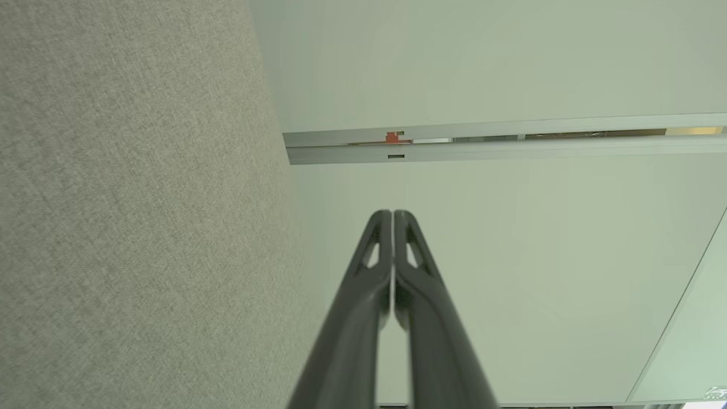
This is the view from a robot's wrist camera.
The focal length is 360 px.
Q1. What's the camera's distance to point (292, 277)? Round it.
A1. About 42 cm

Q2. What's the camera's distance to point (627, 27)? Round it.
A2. About 56 cm

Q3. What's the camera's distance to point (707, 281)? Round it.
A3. About 79 cm

